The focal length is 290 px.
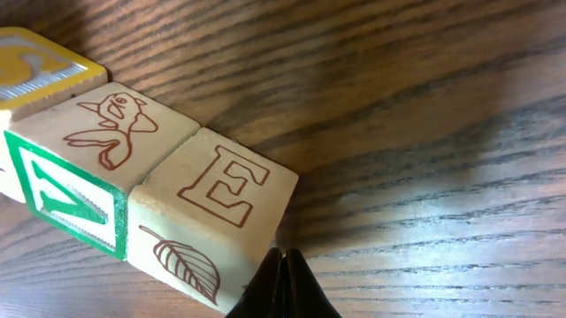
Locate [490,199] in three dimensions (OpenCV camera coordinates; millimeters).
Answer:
(50, 10, 68)

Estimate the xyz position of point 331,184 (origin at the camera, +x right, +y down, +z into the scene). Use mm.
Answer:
(14, 7, 79)

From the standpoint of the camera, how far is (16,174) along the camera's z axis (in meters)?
0.068

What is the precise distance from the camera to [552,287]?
0.249 feet

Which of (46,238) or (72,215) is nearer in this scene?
(72,215)

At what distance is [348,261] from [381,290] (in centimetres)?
1.7

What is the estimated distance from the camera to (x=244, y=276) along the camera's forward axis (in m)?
0.063

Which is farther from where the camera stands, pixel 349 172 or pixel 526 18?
pixel 349 172

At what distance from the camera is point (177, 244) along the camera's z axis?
0.064 meters

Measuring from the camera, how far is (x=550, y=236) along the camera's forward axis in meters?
0.068

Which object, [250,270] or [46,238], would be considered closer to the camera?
[250,270]

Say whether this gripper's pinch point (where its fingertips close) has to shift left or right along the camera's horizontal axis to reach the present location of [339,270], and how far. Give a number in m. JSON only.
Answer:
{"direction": "right", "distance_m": 0.020}

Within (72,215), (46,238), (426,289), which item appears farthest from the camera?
(46,238)

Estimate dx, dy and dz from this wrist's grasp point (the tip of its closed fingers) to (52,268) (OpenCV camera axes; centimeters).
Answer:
(-14.2, 3.4, 8.3)

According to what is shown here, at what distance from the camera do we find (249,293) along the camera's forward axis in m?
0.062

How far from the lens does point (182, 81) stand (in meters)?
0.076

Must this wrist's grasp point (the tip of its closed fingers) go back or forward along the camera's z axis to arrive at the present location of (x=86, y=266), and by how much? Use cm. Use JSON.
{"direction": "forward", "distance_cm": 6.6}

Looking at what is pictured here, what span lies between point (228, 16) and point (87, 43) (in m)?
0.045

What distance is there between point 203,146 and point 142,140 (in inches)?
0.58

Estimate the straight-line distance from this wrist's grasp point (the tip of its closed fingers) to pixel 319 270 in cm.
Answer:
1.6

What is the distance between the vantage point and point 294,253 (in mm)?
86

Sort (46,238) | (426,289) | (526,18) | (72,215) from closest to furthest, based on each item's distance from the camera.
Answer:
(526,18) → (72,215) → (426,289) → (46,238)

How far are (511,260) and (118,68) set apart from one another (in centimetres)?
11.9

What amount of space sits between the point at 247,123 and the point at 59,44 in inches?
2.35

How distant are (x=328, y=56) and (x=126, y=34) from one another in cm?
5.3

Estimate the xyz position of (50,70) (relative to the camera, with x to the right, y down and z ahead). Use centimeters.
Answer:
(-5.8, -2.2, 7.1)

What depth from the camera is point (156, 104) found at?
8.1cm
